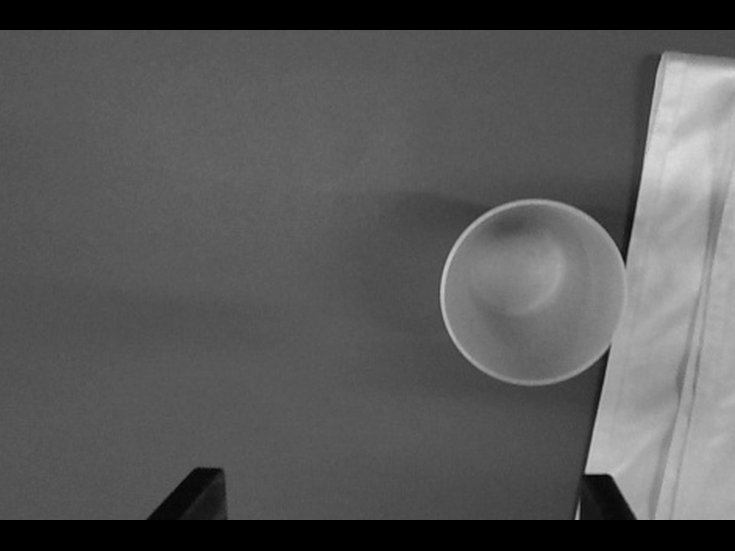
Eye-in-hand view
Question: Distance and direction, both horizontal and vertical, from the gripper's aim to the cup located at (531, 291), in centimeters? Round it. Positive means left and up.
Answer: -6, +4

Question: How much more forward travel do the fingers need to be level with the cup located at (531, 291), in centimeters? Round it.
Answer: 17

